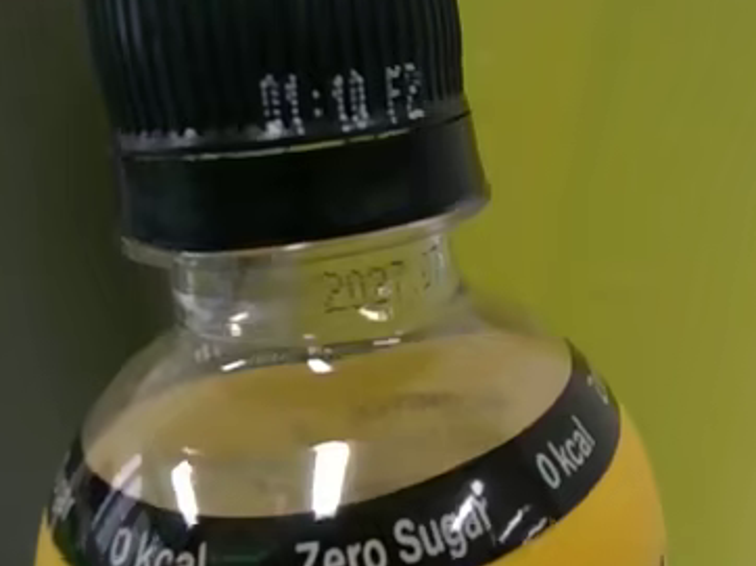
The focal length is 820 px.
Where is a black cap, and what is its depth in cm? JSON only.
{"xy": [287, 84], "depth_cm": 5.7}
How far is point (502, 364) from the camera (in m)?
0.07
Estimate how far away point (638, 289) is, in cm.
18.8
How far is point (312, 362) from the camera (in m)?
0.07
